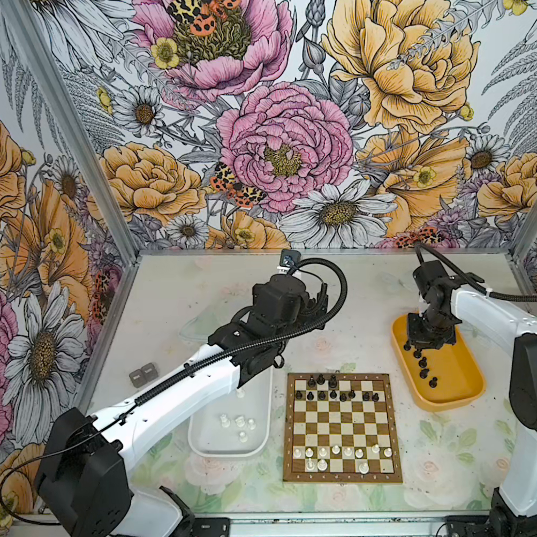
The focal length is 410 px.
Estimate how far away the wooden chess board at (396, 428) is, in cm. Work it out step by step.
Edge pixels: (389, 373), (403, 482)
Physical size ≈ 23.5 cm
Size in pixels = √((403 − 389)² + (482 − 373)²) = 110 px
Depth = focal length × physical size / size in pixels = 410 × 23.5 / 110 = 87.6 cm
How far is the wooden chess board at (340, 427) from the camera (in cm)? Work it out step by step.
Edge pixels: (284, 427), (395, 427)
Physical size ≈ 24.1 cm
Size in pixels = 395 − 284 = 111 px
Depth = focal length × physical size / size in pixels = 410 × 24.1 / 111 = 89.0 cm
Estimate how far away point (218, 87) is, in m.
0.92
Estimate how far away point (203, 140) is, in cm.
101.2
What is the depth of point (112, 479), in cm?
41.1
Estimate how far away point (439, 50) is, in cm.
86.4
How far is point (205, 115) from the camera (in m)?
0.96
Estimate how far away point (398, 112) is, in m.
0.96
